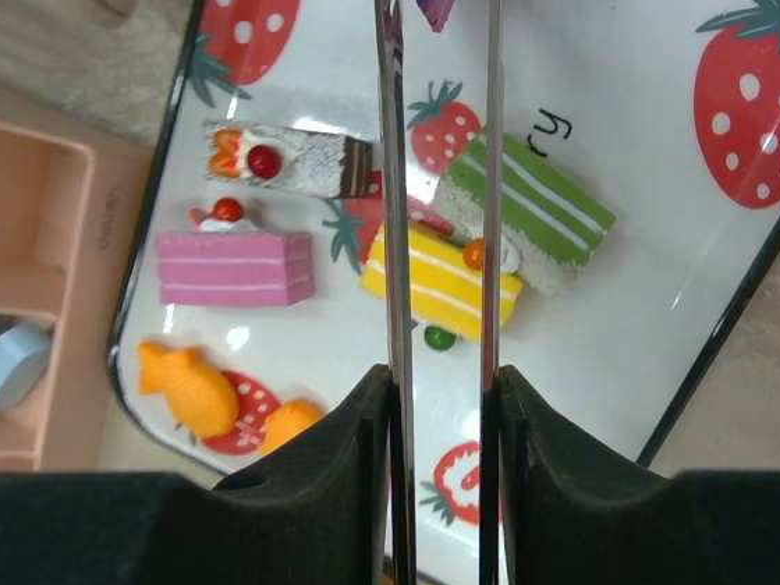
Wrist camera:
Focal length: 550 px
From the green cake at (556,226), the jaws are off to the left as seen in the photo.
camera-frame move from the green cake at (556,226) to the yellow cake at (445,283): 0.042 meters to the left, 0.020 meters down and 0.020 meters forward
